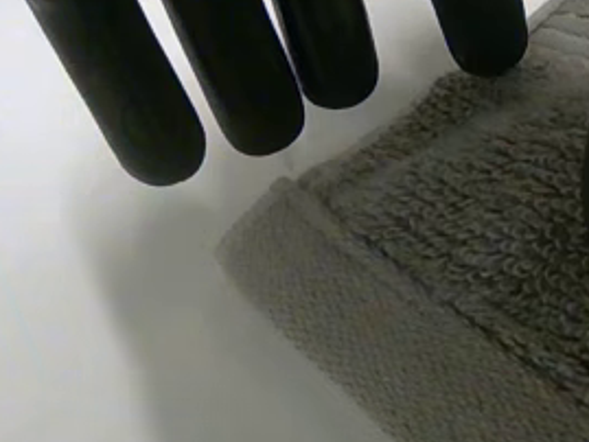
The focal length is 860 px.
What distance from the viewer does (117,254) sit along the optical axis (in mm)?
317

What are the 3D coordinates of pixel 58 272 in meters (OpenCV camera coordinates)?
(-0.083, 0.018, 0.321)

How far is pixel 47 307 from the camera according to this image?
0.311m

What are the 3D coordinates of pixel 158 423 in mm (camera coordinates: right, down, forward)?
(-40, 61, 268)

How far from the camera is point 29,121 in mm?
382

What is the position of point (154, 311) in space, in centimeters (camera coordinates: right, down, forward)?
(-4.6, 3.0, 29.5)

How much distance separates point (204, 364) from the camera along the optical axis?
10.86 inches

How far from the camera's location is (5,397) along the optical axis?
0.292 meters

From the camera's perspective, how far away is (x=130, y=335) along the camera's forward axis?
0.292 meters

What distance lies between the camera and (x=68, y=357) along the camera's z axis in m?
0.294

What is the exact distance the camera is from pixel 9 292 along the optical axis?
32.1 cm

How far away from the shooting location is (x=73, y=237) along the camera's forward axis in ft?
1.078
